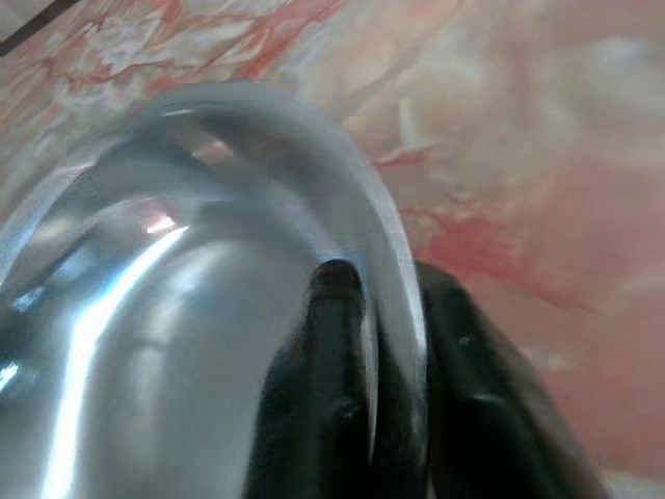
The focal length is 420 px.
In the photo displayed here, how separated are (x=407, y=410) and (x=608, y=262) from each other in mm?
79

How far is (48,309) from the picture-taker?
0.504 feet

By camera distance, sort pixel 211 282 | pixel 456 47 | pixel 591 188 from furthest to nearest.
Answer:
pixel 456 47 > pixel 211 282 > pixel 591 188

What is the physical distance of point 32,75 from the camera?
508mm

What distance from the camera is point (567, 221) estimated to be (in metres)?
0.120

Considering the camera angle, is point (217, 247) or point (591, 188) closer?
point (591, 188)

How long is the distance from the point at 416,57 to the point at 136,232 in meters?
0.142

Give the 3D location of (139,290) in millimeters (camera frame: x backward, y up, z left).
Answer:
(-157, -17, 73)

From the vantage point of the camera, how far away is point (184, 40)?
33.5 centimetres

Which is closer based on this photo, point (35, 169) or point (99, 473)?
point (99, 473)

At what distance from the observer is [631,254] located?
0.107m

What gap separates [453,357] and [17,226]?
15.4cm

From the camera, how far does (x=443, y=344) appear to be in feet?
0.209

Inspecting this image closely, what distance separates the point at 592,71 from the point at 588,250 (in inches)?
2.76

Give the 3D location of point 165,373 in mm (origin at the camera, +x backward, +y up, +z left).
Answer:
(-139, -43, 56)

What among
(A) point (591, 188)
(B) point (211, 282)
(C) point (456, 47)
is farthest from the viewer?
(C) point (456, 47)

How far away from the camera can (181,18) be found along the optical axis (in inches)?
14.40

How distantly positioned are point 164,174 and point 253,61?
5.61 inches

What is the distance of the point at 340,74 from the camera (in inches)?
8.24

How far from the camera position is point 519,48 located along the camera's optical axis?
0.163 m

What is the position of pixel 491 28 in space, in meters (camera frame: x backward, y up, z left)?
(-0.176, 0.092, -0.068)

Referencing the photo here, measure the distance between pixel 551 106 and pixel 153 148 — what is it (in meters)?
0.138

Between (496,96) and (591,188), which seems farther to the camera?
(496,96)
